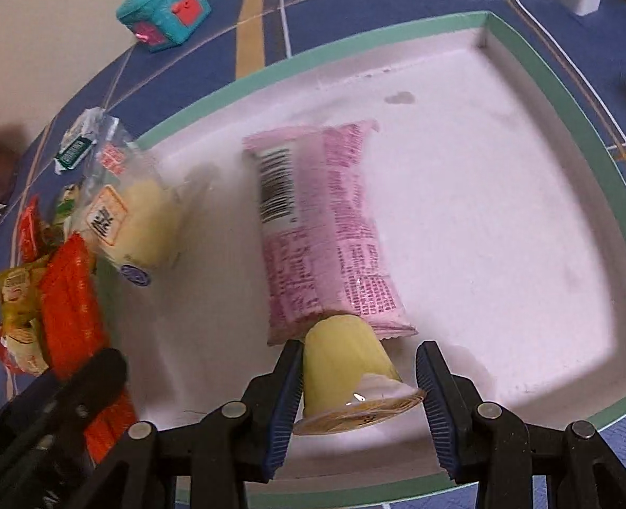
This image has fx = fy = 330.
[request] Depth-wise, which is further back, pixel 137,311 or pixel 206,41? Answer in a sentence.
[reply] From the camera's viewpoint, the farther of pixel 137,311 and pixel 206,41 is pixel 206,41.
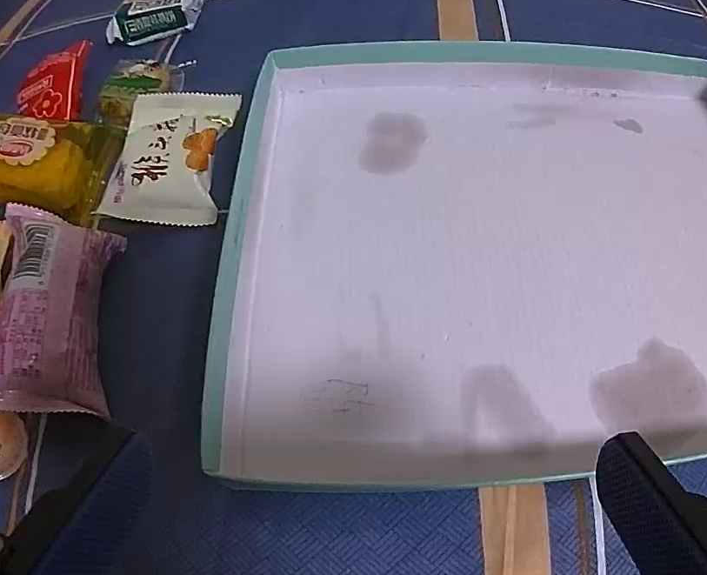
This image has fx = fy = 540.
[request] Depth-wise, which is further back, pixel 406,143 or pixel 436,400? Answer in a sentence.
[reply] From the camera's viewpoint, the farther of pixel 406,143 and pixel 436,400 is pixel 406,143.
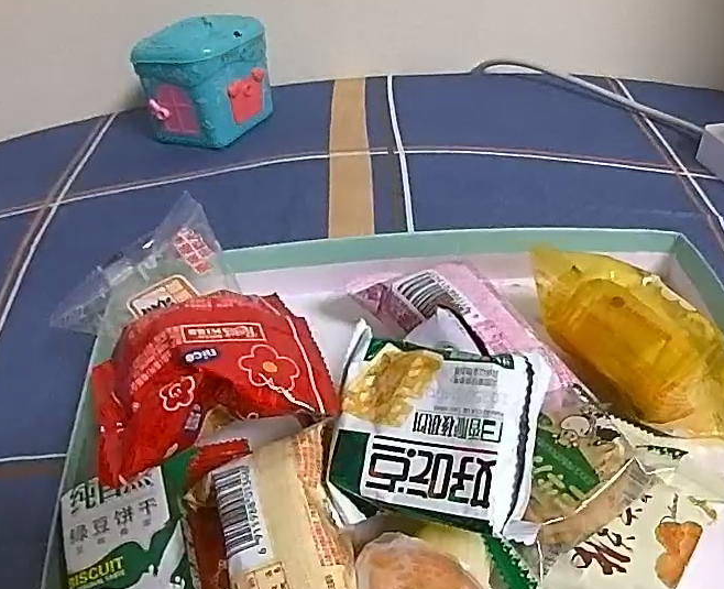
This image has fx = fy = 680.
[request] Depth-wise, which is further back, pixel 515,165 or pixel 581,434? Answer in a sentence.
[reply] From the camera's viewpoint, the farther of pixel 515,165 and pixel 581,434 is pixel 515,165.
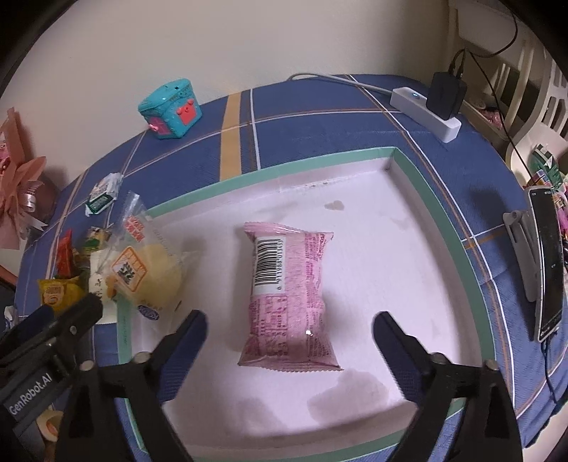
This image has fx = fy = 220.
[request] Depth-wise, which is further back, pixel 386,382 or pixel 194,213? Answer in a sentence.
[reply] From the camera's viewpoint, the farther of pixel 386,382 and pixel 194,213 is pixel 194,213.
